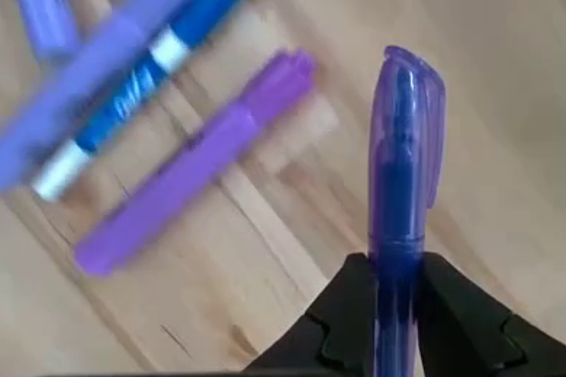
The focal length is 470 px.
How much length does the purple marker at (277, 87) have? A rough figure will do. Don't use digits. twelve centimetres
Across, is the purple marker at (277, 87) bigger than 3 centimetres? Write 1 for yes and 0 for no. 0
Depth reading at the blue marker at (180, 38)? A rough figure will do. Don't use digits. seventeen centimetres
